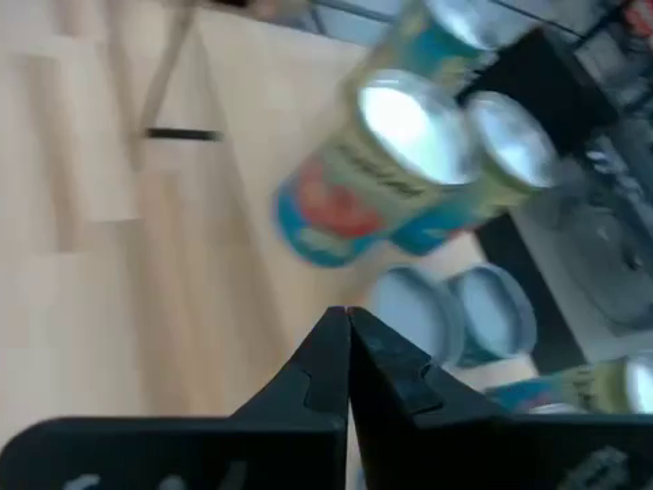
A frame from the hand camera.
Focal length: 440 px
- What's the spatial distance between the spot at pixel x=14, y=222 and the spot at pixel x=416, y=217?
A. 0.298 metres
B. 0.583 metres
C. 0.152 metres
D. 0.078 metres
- A. 0.298 metres
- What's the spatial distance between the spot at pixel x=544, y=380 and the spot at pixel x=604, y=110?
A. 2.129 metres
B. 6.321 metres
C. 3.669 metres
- A. 2.129 metres
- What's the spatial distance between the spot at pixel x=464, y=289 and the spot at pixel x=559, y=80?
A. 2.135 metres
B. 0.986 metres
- A. 2.135 metres
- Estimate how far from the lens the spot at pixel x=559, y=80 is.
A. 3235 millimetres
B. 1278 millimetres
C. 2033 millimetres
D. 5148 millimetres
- C. 2033 millimetres
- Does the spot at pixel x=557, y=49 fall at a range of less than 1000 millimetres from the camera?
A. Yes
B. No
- B. No
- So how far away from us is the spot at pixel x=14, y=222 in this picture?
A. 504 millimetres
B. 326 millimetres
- B. 326 millimetres
